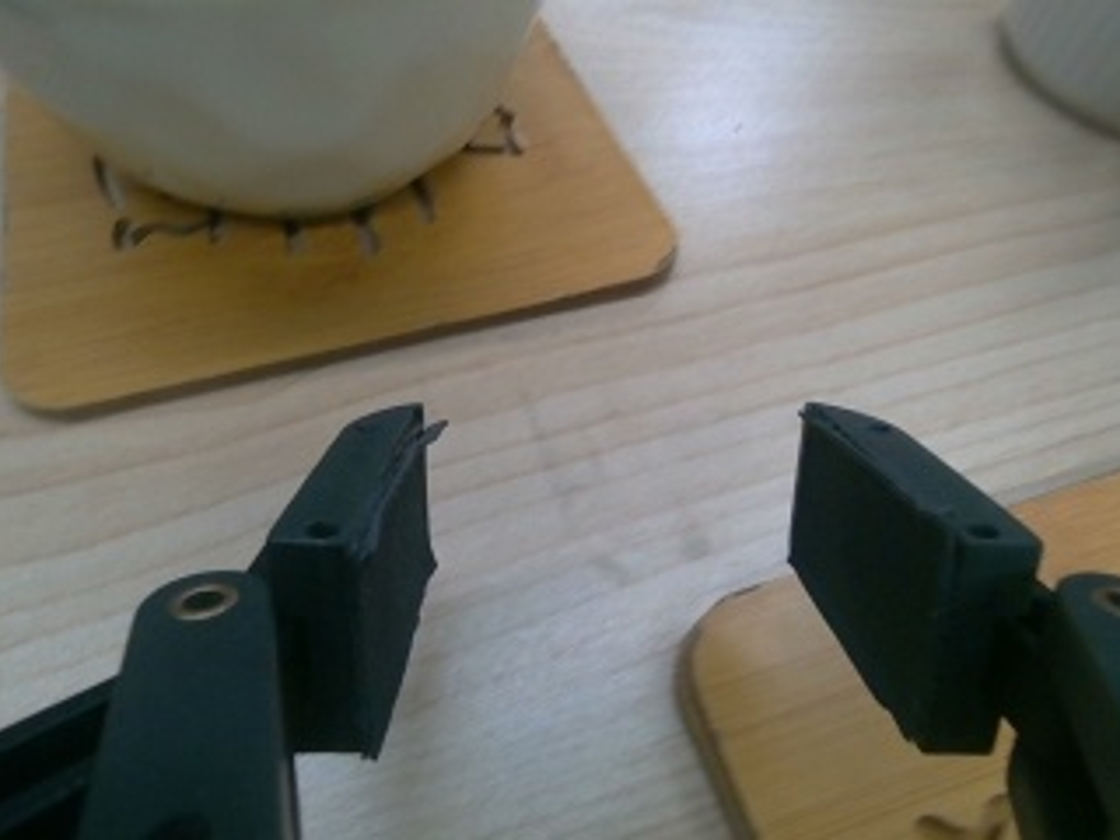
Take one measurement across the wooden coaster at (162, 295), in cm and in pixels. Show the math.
Actual size ≈ 14.1 cm
Edges: (5, 257), (636, 173)
Apparent size = √((636 − 5)² + (257 − 173)²) = 637 px
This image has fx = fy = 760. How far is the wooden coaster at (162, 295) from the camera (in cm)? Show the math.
Distance = focal length × actual size / apparent size = 760 × 14.1 / 637 = 16.8 cm
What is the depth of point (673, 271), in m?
0.17
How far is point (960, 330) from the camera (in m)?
0.17
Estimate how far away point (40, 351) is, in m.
0.15
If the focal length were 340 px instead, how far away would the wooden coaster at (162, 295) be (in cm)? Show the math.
Distance = focal length × actual size / apparent size = 340 × 14.1 / 637 = 7.5 cm
